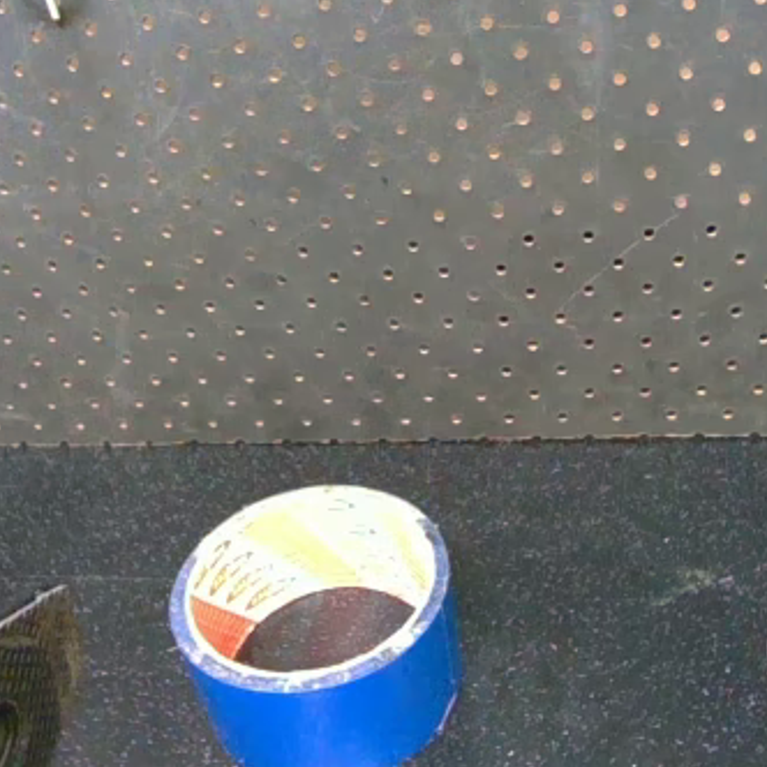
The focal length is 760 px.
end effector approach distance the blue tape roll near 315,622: 13.5 centimeters.
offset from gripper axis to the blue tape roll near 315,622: Left: 4.5 centimeters, down: 15.3 centimeters.
